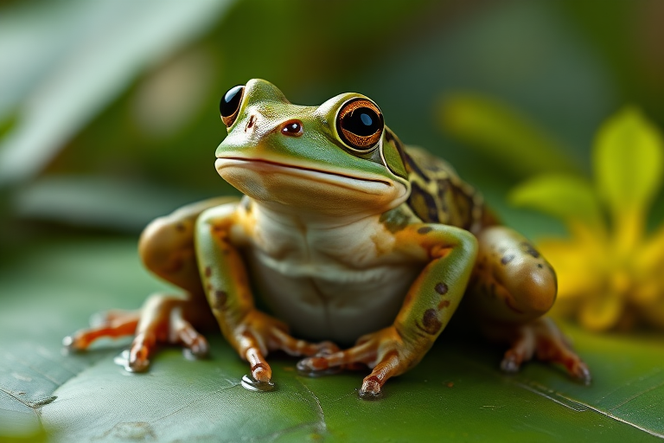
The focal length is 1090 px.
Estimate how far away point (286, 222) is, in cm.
12.9
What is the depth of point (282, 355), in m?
0.13
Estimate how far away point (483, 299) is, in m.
0.14
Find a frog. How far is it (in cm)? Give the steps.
Position in the image: (336, 252)
Opposite edges: (142, 234), (552, 273)
Size in the image = √((552 - 142)² + (273 - 234)²) = 412 px
True size ≈ 5.0 cm
Depth = focal length · true size / size in the image = 1090 · 5.0 / 412 = 13.2 cm
